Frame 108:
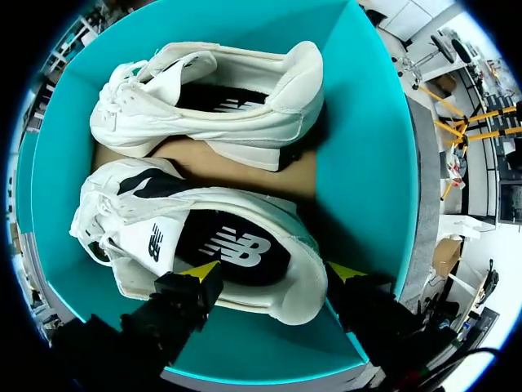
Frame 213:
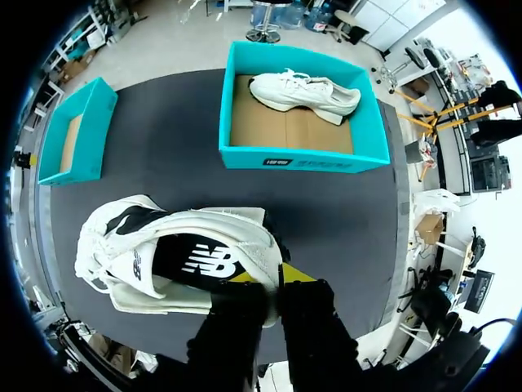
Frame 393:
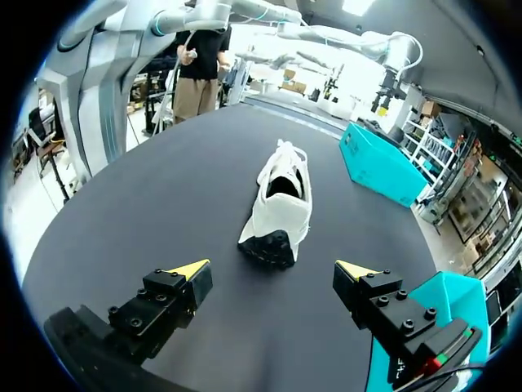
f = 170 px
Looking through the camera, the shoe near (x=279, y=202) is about 18.7 cm away.
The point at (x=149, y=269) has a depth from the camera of 17.7 cm.
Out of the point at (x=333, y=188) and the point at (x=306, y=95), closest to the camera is the point at (x=333, y=188).
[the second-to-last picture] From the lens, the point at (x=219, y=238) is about 10.2 cm away.
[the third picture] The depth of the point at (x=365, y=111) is 356.3 cm.
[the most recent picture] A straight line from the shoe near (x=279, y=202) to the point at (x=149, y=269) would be 20.1 cm long.
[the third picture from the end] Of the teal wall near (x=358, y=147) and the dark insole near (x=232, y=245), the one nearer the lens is the teal wall.
